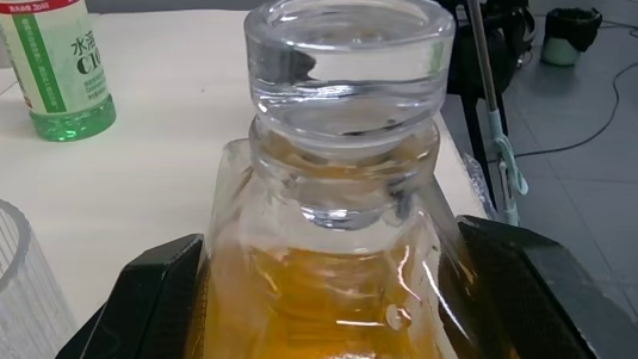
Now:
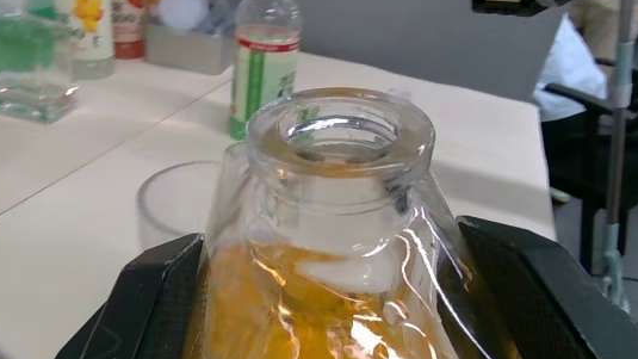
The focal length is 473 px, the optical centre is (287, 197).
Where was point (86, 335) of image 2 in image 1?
on the gripper
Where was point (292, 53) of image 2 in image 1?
[76, 7]
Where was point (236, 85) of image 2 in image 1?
[17, 69]
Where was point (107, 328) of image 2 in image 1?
on the gripper
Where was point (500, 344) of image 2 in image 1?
on the gripper
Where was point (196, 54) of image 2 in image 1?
out of view
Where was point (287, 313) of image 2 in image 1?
moved
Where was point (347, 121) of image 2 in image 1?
moved
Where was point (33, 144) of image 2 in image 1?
out of view
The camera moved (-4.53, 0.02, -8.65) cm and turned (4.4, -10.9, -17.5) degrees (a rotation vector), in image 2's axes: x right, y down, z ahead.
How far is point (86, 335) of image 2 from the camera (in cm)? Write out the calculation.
Match in image 1: it moves with the camera, so can't triangulate
Depth by eye: about 6.4 cm
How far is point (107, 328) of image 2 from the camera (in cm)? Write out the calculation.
Match in image 1: it moves with the camera, so can't triangulate
Depth by eye: about 6.5 cm
